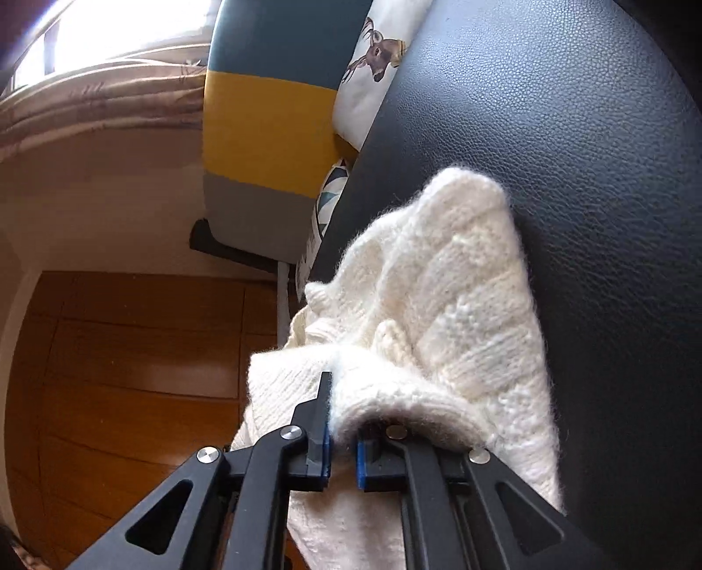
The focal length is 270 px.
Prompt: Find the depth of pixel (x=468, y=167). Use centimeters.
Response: 9.2

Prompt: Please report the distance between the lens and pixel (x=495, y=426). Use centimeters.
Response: 7.0

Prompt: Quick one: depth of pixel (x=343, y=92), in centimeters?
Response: 45.4

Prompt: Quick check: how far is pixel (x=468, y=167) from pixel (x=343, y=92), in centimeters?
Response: 54.7

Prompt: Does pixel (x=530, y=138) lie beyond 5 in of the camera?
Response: no

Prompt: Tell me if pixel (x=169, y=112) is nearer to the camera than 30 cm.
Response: no

